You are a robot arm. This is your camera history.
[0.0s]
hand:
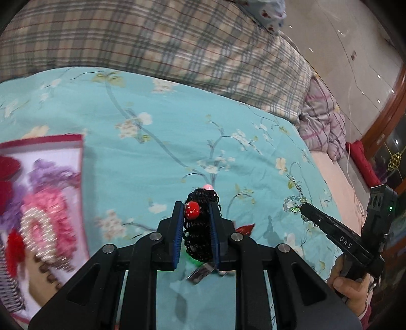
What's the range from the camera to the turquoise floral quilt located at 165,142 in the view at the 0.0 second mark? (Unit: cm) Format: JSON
{"answer_cm": 29.1}
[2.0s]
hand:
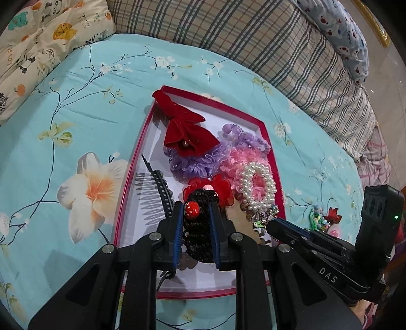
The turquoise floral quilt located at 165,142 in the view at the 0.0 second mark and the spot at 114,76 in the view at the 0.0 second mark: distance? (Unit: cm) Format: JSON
{"answer_cm": 19.8}
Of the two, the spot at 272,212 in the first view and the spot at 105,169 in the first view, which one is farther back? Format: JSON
{"answer": "spot at 272,212 in the first view"}
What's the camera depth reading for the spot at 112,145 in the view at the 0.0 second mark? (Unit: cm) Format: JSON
{"answer_cm": 24.4}
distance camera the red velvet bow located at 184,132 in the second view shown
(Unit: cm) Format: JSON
{"answer_cm": 17.6}
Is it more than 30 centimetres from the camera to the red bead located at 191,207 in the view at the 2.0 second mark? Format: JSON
{"answer": false}
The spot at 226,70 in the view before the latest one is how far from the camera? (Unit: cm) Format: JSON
{"answer_cm": 40.5}
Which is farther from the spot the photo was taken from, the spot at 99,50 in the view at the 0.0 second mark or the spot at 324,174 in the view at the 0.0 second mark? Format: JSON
{"answer": "spot at 324,174 in the view at the 0.0 second mark"}
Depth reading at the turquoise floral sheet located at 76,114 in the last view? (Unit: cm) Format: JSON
{"answer_cm": 18.1}
